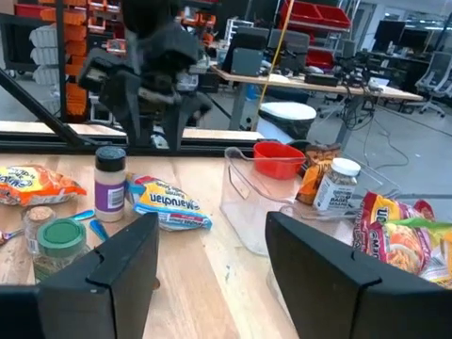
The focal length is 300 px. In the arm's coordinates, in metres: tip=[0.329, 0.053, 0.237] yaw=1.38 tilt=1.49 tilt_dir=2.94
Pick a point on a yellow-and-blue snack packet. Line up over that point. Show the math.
Yellow-and-blue snack packet: pixel (171, 205)
Going straight down, the gripper lands: below the picture
Error right in the picture ≈ -0.012 m
Error up in the picture ≈ 0.293 m
Picture right, in the arm's axes = (cos(yaw), sin(yaw)) = (cos(1.38), sin(1.38)) = (0.190, 0.982)
Picture up, in the arm's axes = (-sin(yaw), cos(yaw)) = (-0.982, 0.190)
Move = error right × picture right + error up × picture up = -0.012 × (0.190, 0.982) + 0.293 × (-0.982, 0.190) = (-0.290, 0.044) m
Target = tip + move = (0.329, 0.053) + (-0.290, 0.044) = (0.039, 0.097) m
Length of the move = √((-0.290)² + 0.044²) = 0.293 m
Lined up already (within 0.02 m)? 0.293 ≥ 0.02, so no
